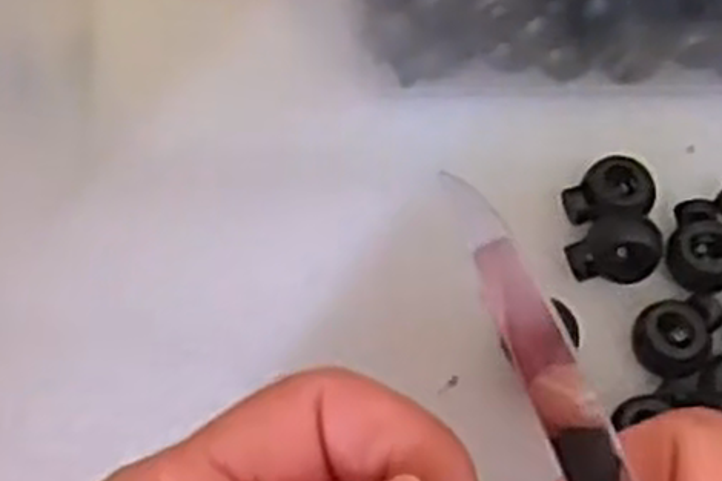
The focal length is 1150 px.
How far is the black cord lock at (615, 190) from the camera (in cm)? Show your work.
Edges: (561, 193), (657, 193)
Actual size ≈ 2.6 cm
Size in pixels = 657 - 561 = 96 px
Depth = focal length × actual size / size in pixels = 1150 × 2.6 / 96 = 31.1 cm
